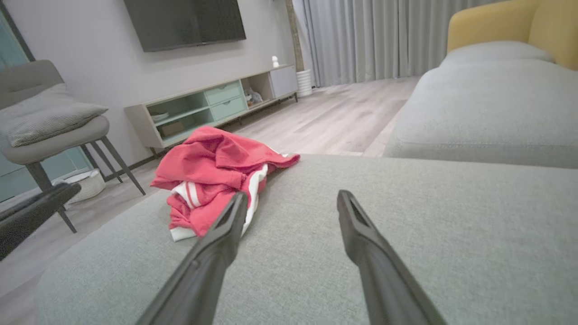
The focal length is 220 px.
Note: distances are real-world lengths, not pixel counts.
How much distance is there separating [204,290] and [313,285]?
0.150m

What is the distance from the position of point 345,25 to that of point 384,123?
100.64 inches

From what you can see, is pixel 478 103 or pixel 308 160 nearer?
pixel 308 160

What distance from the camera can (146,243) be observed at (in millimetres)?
317

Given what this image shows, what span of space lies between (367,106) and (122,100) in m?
2.196

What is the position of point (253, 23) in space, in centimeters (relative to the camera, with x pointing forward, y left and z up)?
(274.5, 45.7, 196.7)

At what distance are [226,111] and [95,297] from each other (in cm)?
220.4

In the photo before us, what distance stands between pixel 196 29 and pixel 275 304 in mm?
2672

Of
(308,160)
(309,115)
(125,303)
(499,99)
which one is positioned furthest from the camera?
(309,115)

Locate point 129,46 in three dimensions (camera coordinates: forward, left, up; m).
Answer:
(1.809, 1.347, 1.130)

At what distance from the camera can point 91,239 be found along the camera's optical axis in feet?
1.242

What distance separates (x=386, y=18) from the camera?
9.806 ft

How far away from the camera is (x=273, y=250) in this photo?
0.240 metres

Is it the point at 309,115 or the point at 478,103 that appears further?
the point at 309,115

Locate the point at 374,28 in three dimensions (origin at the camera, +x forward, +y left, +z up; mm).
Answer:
(3117, -1213, 2177)

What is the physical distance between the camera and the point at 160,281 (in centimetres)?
24.7

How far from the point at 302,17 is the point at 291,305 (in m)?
4.270

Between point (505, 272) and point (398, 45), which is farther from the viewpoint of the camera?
point (398, 45)

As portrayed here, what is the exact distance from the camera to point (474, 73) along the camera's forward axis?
0.836 m

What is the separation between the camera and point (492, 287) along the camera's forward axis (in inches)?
6.12

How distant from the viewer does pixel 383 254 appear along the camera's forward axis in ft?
0.234

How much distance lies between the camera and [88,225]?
128.2 centimetres

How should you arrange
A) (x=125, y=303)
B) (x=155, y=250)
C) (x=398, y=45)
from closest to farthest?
(x=125, y=303)
(x=155, y=250)
(x=398, y=45)
